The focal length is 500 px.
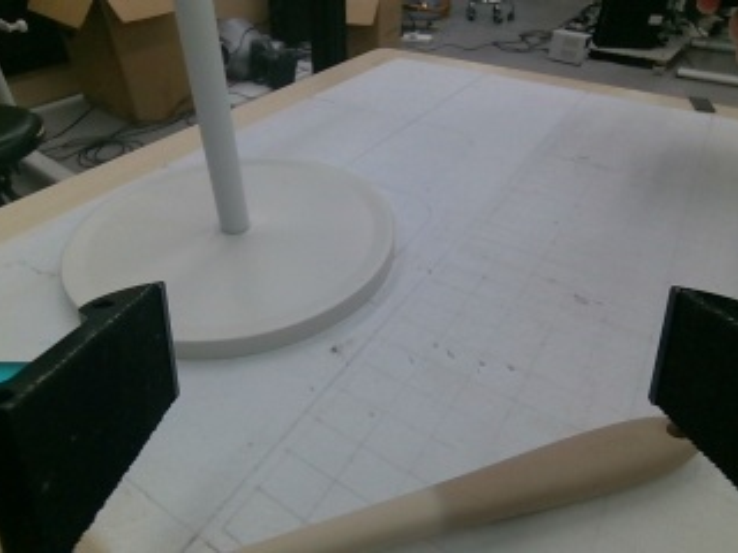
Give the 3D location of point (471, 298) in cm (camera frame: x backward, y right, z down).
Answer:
(-29.3, 6.0, 1.3)

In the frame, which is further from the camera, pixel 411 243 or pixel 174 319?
pixel 411 243

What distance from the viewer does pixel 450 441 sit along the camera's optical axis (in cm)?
21.8

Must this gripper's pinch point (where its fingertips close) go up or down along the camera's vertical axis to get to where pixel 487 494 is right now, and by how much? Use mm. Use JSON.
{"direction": "down", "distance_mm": 74}

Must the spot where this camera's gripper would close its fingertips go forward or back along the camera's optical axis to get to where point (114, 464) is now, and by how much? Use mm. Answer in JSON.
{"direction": "back", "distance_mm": 43}

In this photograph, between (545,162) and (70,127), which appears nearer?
(545,162)

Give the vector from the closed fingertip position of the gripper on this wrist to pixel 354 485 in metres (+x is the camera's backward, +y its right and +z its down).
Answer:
(-0.088, -0.014, 0.077)

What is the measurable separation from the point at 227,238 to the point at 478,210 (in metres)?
0.181

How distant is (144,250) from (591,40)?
337.2 cm

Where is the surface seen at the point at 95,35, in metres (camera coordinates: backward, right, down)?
(-1.986, -1.101, -0.971)

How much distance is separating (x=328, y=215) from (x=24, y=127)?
982 millimetres

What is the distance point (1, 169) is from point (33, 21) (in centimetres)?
172.2

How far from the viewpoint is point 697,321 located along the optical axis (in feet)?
0.275

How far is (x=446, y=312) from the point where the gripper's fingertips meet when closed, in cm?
17.4

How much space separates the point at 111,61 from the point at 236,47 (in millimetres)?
611

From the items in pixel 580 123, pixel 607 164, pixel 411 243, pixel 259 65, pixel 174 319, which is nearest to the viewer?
pixel 174 319

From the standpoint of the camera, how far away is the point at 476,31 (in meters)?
3.469

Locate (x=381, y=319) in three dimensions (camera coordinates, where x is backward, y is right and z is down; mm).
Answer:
(-278, 7, 24)

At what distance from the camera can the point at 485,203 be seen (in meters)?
0.379

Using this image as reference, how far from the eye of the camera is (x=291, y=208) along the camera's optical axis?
1.142 ft

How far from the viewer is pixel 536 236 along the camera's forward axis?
1.135ft

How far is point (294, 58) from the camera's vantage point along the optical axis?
8.026ft

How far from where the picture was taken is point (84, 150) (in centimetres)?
194.7

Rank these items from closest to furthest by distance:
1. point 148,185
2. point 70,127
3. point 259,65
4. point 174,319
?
point 174,319
point 148,185
point 70,127
point 259,65

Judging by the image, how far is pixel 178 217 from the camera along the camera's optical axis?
33.7 cm

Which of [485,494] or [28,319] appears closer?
[485,494]

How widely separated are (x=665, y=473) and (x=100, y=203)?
0.388 metres
